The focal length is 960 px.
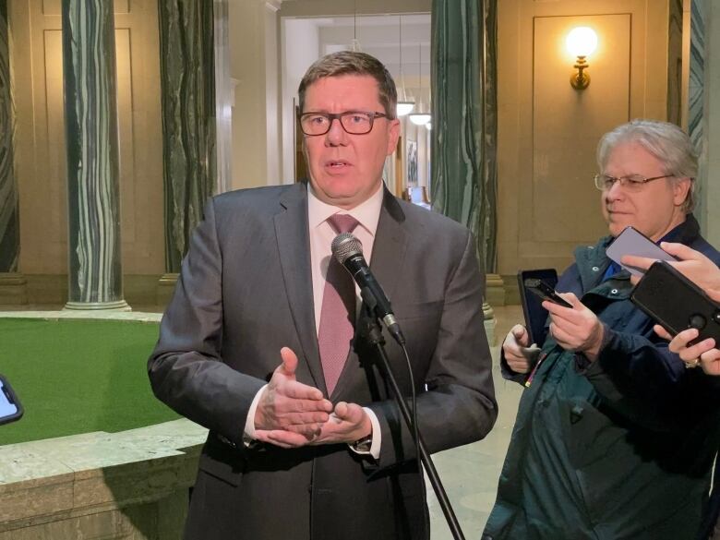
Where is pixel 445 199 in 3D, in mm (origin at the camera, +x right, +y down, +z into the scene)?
(775, -637, 8703)

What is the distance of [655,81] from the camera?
11672 mm

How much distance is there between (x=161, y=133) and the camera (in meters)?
12.2

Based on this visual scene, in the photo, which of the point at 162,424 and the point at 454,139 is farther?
the point at 454,139

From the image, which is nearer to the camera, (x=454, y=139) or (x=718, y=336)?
(x=718, y=336)

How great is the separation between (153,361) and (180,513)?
1.56m

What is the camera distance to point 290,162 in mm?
16328

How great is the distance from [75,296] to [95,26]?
250cm

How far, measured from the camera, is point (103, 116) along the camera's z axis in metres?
8.80

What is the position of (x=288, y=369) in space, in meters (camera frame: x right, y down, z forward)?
(-0.14, 0.19, 1.81)

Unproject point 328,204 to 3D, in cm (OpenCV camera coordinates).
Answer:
(-7, -15, 219)

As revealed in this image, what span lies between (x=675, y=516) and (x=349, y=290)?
109 cm

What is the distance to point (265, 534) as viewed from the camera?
2.08 meters

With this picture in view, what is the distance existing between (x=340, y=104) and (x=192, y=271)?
490 millimetres

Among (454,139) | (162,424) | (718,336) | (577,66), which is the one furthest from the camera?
(577,66)

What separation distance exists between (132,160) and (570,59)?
224 inches

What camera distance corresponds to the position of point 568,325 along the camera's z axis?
2.22 m

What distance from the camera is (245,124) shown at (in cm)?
1461

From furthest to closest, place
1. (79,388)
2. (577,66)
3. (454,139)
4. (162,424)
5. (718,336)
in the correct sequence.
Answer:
(577,66)
(454,139)
(79,388)
(162,424)
(718,336)

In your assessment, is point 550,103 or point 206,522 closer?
point 206,522

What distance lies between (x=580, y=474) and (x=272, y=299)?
3.26ft

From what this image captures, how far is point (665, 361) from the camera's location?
2.35m

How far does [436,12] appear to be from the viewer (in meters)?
8.66
